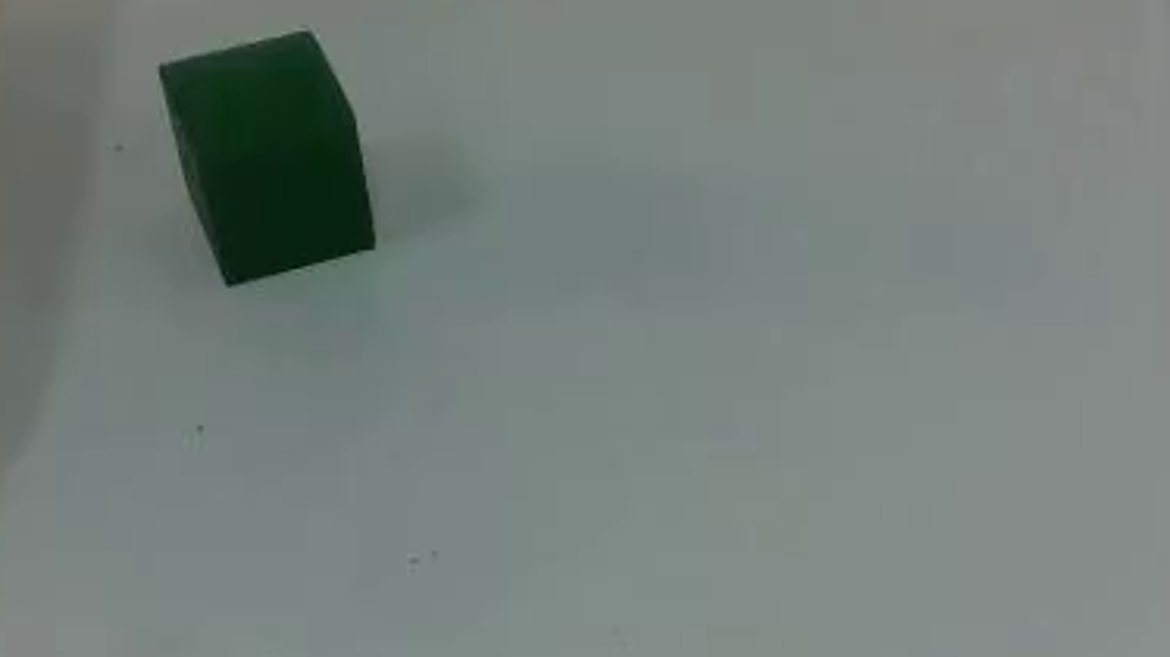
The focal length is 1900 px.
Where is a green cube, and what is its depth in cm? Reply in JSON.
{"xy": [261, 117], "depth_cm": 56.2}
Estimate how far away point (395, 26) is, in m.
0.675
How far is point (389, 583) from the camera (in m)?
0.511
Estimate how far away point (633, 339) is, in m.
0.569
